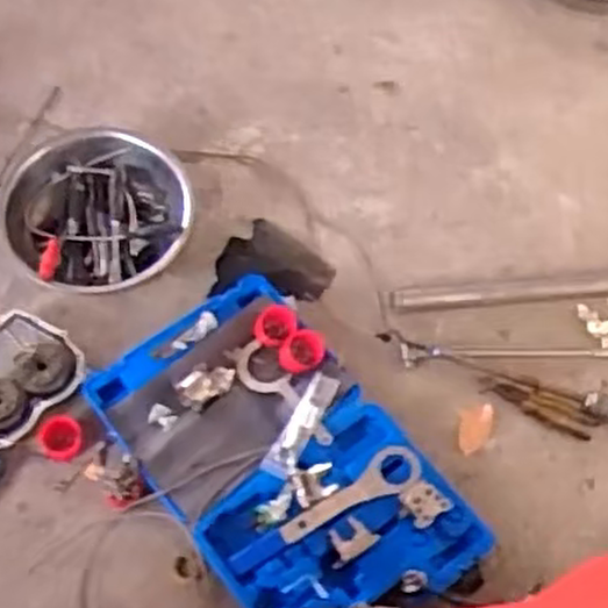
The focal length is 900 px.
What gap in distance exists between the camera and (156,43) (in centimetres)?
196.0

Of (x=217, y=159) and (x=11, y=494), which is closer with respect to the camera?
(x=11, y=494)

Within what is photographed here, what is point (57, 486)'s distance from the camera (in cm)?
153.5

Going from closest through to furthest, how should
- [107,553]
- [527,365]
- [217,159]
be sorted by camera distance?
[107,553] → [527,365] → [217,159]

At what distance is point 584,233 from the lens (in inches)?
75.06

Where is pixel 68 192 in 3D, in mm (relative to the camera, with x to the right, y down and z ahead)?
(-474, -224, 1802)

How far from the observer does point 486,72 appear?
2.09 metres

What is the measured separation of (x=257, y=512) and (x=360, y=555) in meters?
0.18

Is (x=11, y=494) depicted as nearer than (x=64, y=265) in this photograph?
Yes

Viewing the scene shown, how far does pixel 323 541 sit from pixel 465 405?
38.0 centimetres

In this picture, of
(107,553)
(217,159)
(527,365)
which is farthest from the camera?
(217,159)

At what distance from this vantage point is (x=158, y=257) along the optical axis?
5.566 feet

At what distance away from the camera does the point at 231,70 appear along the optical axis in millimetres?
2076

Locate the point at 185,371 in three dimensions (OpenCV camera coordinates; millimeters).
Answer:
(-211, 120, 1593)

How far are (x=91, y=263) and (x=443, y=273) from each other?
2.241 ft

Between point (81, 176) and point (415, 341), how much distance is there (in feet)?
2.44

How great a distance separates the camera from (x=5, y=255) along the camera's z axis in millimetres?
1738

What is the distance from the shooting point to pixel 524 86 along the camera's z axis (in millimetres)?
2109

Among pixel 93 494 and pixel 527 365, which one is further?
pixel 527 365

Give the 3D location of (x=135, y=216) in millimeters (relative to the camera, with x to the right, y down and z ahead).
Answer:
(-336, -174, 1796)

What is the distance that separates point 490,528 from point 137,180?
941 millimetres

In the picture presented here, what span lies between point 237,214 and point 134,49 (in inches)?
17.52

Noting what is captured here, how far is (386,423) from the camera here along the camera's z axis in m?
1.55
